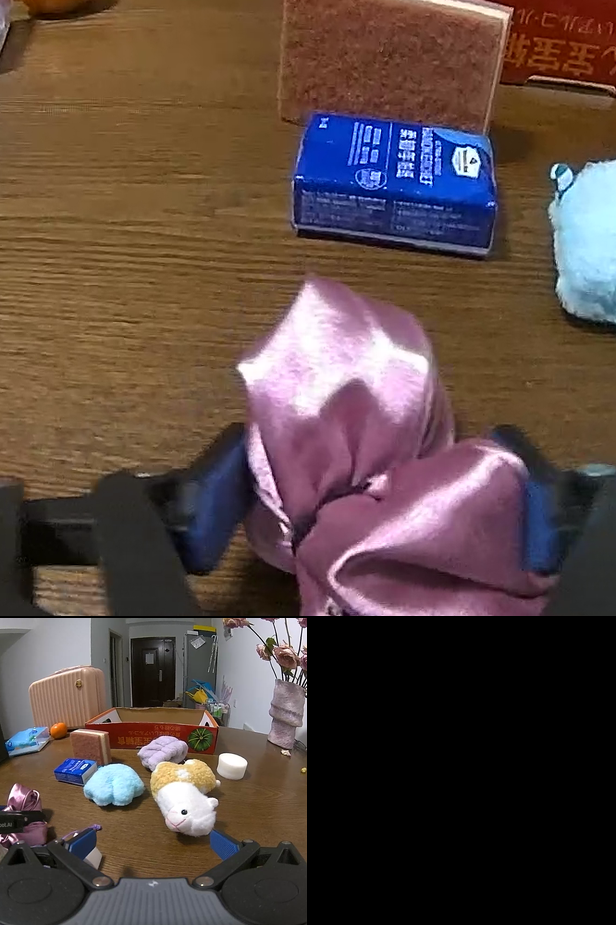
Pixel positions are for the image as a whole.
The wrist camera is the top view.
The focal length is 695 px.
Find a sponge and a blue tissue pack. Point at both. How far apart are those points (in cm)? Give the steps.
Sponge: at (390, 52), depth ≈ 28.9 cm
Blue tissue pack: at (394, 186), depth ≈ 24.4 cm
Offset in the image plane ≈ 6.5 cm
Depth offset = 28.9 - 24.4 = 4.5 cm
Total distance = √(offset in the image plane² + depth offset²) = √(6.5² + 4.5²) = 7.9 cm
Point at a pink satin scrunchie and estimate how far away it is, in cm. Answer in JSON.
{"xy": [371, 468], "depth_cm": 12.6}
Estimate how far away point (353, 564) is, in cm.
11.2
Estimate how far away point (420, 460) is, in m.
0.126
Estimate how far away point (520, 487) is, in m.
0.113
